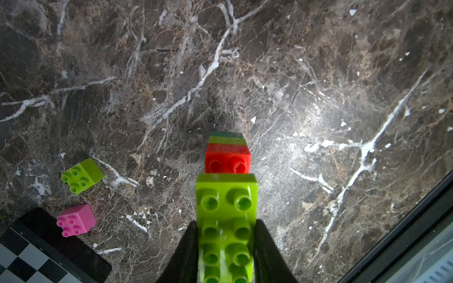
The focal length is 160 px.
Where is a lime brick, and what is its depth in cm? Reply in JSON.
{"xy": [82, 176], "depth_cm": 20.1}
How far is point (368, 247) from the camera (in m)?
0.240
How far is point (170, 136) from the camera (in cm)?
20.8
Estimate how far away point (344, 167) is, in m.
0.212
